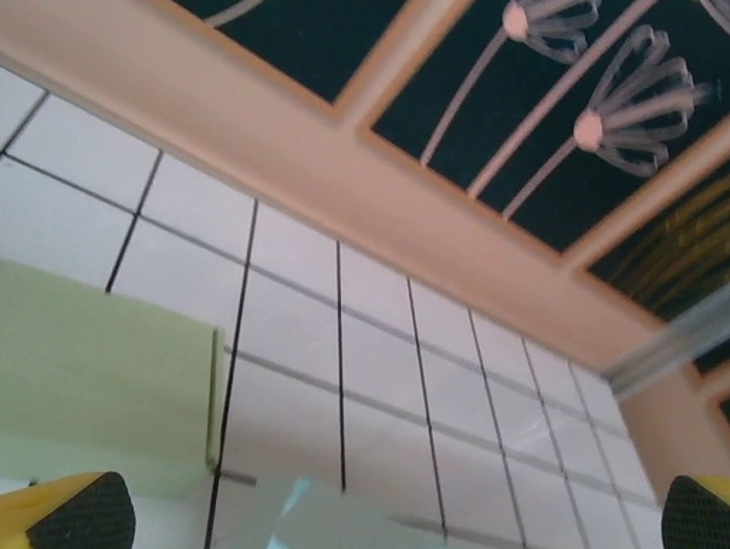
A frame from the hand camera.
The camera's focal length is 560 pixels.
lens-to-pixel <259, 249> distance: 0.53 m
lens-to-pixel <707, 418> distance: 0.75 m
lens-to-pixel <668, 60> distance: 0.54 m
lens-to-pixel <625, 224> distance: 0.68 m
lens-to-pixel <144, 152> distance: 0.52 m
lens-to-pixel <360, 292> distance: 0.59 m
